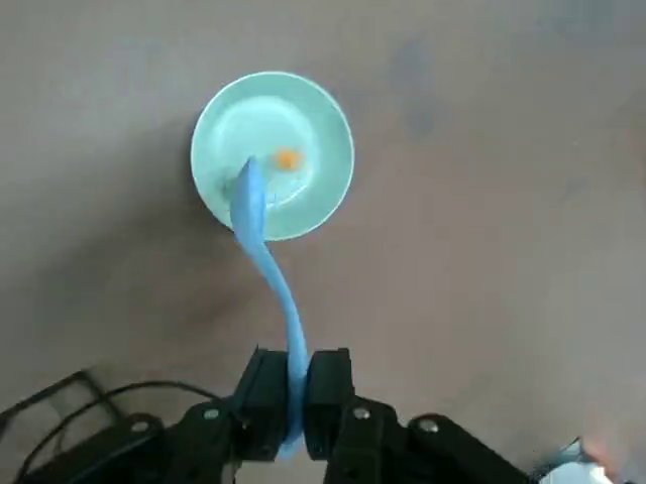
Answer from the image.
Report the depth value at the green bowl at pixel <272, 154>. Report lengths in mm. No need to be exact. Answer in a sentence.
That's 317 mm.

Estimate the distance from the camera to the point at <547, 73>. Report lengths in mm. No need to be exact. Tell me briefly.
399 mm, roughly.

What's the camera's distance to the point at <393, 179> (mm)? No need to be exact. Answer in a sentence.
It's about 370 mm away.

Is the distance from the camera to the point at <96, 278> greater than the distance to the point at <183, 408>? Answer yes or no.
No

